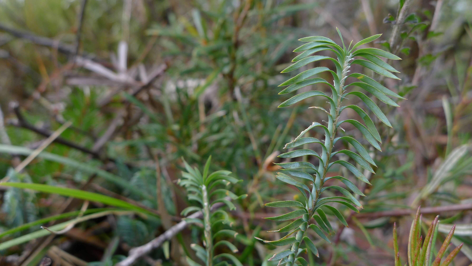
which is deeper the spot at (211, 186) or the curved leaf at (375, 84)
spot at (211, 186)
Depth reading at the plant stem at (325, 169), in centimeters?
15.7
